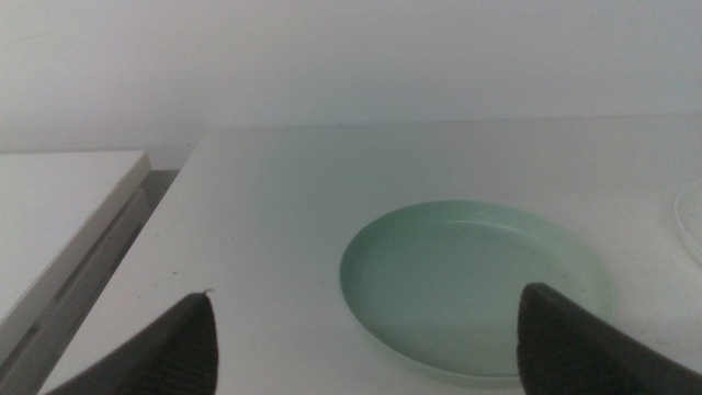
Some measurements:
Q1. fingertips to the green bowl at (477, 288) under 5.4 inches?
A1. Nope.

